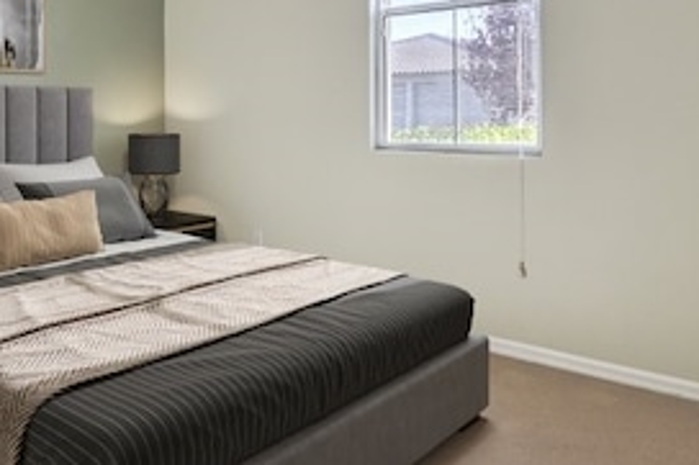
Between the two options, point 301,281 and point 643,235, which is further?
point 643,235

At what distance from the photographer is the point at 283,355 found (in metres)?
2.18

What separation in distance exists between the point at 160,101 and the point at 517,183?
2608 mm

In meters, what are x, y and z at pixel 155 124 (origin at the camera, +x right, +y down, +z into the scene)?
(-1.39, -0.77, 5.09)

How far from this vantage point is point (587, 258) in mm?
3660

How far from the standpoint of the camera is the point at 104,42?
15.0ft

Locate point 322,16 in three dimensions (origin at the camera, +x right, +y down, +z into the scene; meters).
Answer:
(-0.16, -1.27, 4.23)

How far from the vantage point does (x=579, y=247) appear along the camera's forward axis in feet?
12.0

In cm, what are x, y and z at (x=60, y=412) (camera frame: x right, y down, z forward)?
(-67, 41, 171)

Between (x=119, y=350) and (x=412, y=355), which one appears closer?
(x=119, y=350)

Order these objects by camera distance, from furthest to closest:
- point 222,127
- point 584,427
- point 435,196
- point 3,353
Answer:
point 222,127 → point 435,196 → point 584,427 → point 3,353

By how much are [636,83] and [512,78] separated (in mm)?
555

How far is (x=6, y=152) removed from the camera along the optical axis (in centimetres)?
389

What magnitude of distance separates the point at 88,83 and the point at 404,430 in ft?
10.1

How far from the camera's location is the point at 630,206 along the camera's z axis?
3515 mm

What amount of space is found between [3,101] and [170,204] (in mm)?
1555

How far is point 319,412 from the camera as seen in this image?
2.25 metres

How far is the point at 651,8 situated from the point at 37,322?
279 cm

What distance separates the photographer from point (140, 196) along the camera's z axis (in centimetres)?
493

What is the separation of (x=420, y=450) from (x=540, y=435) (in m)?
0.59

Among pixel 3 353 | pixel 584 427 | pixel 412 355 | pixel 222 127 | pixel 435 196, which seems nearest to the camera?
pixel 3 353

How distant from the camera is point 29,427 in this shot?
1.71 m
